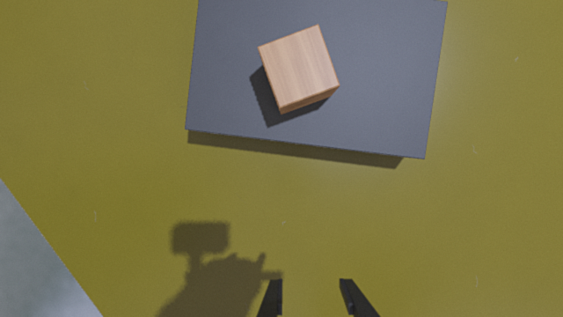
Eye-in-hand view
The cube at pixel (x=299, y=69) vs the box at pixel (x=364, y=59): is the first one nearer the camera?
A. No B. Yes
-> B.
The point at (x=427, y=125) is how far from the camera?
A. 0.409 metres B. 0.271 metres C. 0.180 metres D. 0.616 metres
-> B.
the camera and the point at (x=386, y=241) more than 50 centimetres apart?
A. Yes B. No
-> B.
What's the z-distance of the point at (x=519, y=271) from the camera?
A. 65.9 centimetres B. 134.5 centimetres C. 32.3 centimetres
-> C.
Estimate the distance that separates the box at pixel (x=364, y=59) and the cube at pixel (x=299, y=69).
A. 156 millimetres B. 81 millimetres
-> B.
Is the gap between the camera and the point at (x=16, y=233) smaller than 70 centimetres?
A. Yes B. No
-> B.
